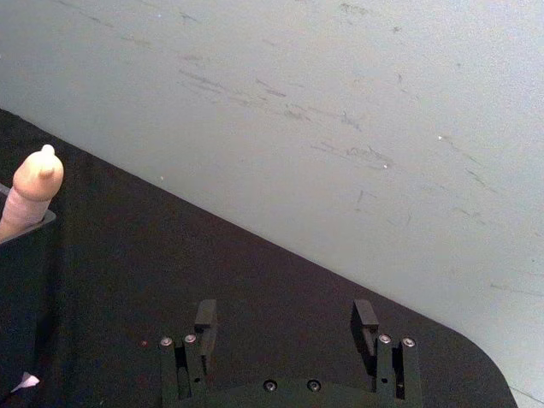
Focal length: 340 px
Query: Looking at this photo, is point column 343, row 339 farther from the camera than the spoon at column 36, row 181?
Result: yes
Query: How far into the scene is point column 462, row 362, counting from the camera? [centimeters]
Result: 37.5cm
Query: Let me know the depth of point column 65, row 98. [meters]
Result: 0.466m
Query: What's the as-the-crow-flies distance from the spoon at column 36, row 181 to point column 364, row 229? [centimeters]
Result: 35.1cm
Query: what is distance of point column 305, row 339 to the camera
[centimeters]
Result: 32.7cm
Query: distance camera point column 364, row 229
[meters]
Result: 0.414m
